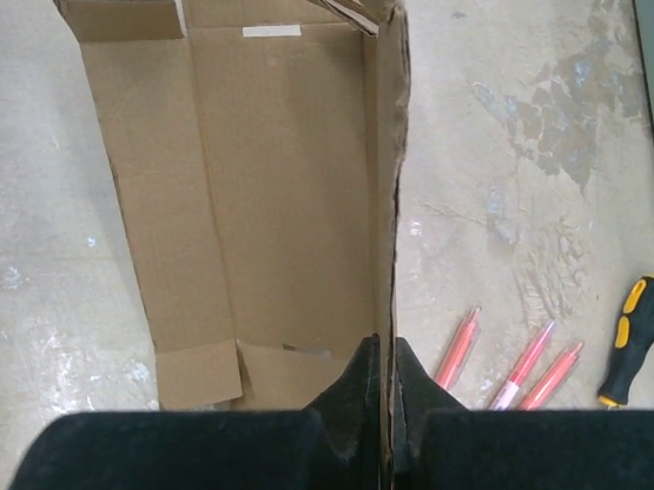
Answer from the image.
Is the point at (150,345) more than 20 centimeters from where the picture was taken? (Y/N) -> Y
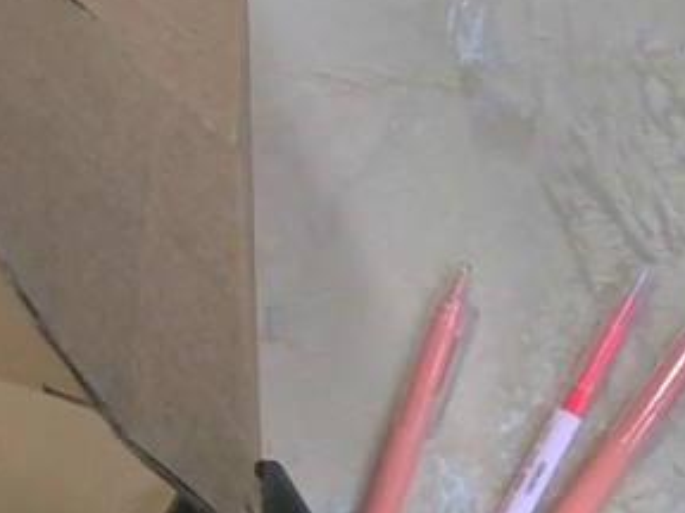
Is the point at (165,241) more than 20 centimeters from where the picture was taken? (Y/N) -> N
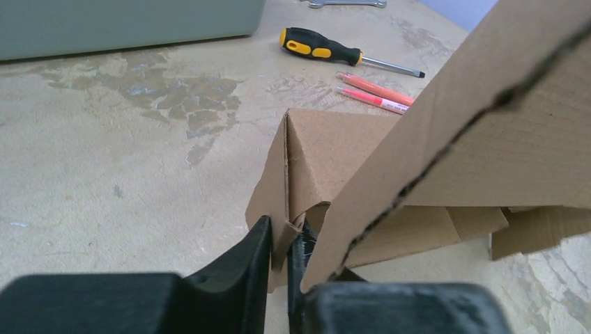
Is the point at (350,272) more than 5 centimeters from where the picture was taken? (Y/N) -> Y
